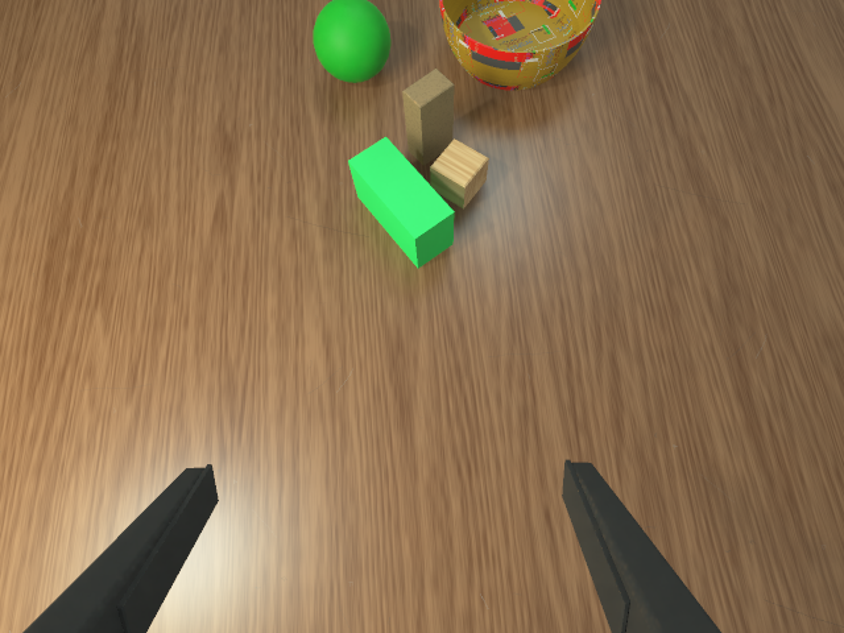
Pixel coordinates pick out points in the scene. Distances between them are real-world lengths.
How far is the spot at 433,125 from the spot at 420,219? 8.8 cm
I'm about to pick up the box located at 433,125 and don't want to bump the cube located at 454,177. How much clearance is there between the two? 1.4 cm
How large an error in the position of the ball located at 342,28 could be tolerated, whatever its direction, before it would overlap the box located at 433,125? 6.7 cm
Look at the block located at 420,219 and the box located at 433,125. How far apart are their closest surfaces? 2.5 cm
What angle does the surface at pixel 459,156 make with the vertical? 90°
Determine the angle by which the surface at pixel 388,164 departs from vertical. 90°
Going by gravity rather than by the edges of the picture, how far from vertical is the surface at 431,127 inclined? 0°
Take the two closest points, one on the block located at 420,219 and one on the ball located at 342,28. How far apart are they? 8.6 cm
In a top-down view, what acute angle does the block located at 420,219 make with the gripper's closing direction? 54°
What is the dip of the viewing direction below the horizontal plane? 70°
